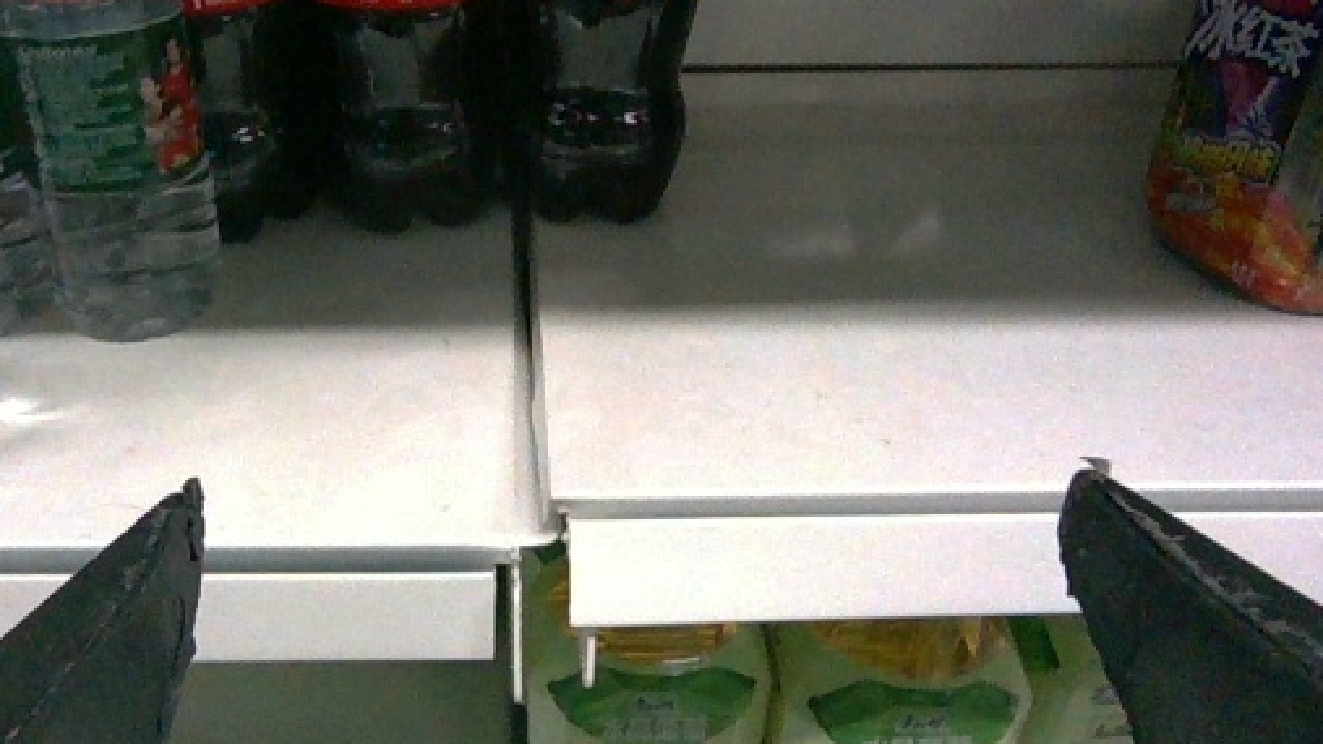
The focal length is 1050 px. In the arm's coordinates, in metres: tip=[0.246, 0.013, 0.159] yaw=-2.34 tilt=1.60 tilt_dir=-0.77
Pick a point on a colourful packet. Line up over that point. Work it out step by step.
Colourful packet: at (1261, 105)
Going straight down, the gripper lands: below the image
Gap right in the image ≈ 0.248 m
Gap up in the image ≈ 0.282 m
Image right, in the arm's axes = (cos(yaw), sin(yaw)) = (cos(-2.34), sin(-2.34)) = (-0.696, -0.718)
Image up, in the arm's axes = (-sin(yaw), cos(yaw)) = (0.718, -0.696)
Move = gap right * image right + gap up * image up = 0.248 * (-0.696, -0.718) + 0.282 * (0.718, -0.696) = (0.030, -0.374) m
Goal = tip + move = (0.246, 0.013) + (0.030, -0.374) = (0.276, -0.361) m
Distance to move = sqrt(0.030^2 + (-0.374)^2) = 0.375 m
Lined up already (within 0.02 m)? 0.375 >= 0.02, so no
